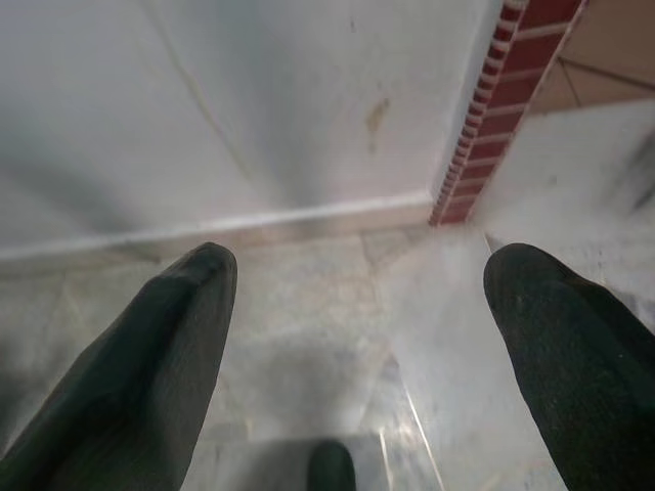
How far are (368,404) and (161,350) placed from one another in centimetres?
64.4

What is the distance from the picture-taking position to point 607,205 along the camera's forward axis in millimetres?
787

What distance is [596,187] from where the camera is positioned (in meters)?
0.800

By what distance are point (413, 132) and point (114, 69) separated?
34.0 cm

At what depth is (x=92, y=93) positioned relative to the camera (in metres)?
0.416

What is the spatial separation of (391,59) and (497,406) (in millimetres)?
525

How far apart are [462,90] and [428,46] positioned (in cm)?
8.2

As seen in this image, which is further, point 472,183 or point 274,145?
point 472,183

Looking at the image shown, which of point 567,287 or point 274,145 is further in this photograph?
point 274,145

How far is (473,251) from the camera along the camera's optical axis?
0.732 metres

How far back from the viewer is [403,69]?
429mm

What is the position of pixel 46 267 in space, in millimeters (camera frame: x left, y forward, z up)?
(529, 783, -52)

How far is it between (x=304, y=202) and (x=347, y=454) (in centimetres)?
39.0

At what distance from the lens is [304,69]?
415 millimetres

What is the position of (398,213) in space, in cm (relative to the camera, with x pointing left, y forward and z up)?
(-12.2, 71.2, 4.6)

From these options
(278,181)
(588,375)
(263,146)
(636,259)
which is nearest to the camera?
(588,375)

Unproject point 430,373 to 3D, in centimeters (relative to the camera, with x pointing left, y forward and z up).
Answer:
(-16.4, 66.0, -21.2)

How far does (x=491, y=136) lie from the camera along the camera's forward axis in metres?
0.497

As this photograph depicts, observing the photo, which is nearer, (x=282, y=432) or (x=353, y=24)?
(x=353, y=24)

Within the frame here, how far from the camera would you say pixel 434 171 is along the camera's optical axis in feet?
2.034

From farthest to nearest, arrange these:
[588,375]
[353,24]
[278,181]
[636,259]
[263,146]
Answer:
[636,259] > [278,181] > [263,146] > [353,24] > [588,375]

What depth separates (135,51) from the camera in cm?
37.5
